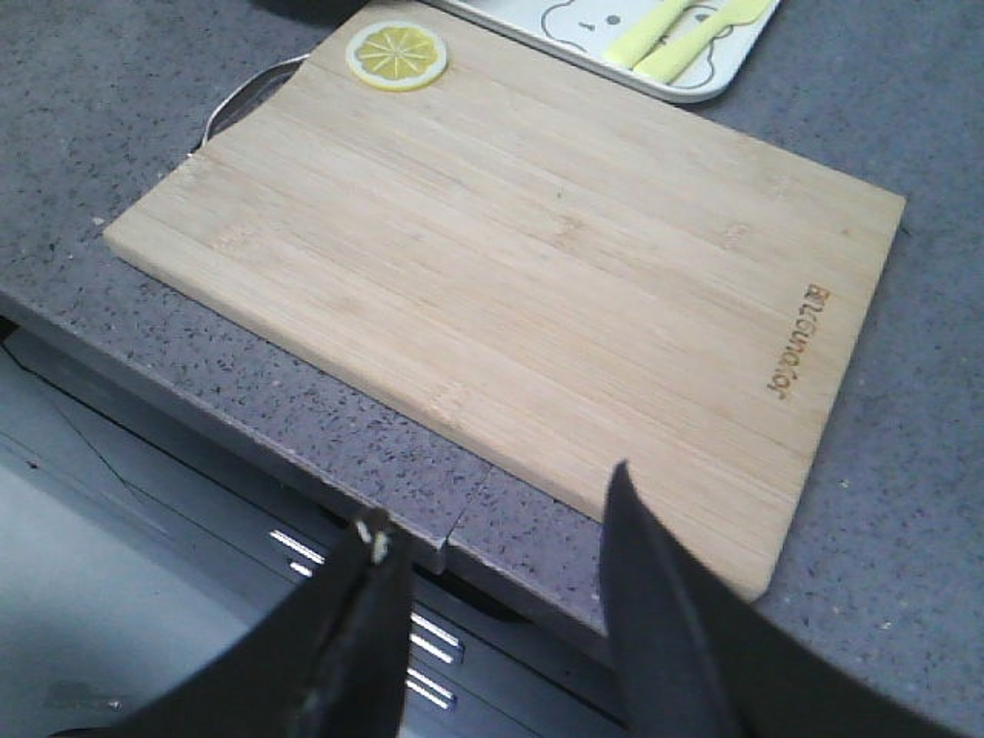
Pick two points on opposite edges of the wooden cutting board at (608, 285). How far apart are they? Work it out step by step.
True size ≈ 32.1 cm
Opposite edges: (260, 107), (831, 400)
Apparent size = √((831 − 260)² + (400 − 107)²) = 642 px
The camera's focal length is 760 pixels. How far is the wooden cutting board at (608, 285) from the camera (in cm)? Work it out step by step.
Distance = focal length × true size / apparent size = 760 × 32.1 / 642 = 38.0 cm
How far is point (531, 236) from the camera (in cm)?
37.4
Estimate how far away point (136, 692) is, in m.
0.945
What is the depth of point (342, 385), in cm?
34.0
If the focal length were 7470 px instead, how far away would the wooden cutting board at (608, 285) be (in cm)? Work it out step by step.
Distance = focal length × true size / apparent size = 7470 × 32.1 / 642 = 373.5 cm
